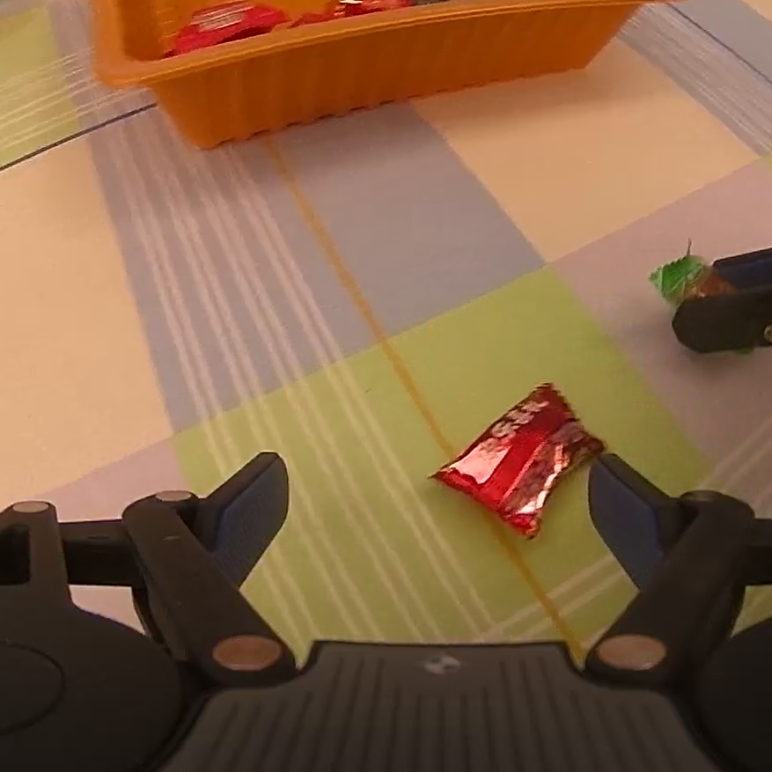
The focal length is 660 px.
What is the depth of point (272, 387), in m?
0.207
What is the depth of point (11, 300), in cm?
21.7
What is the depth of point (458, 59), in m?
0.285
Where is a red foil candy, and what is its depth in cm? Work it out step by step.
Pixel: (518, 462)
Endpoints: (490, 426), (549, 495)
Apparent span = √((549 - 490)² + (495 - 426)²) = 91 px
True span ≈ 2.7 cm
Distance = focal length × true span / apparent span = 660 × 2.7 / 91 = 19.6 cm
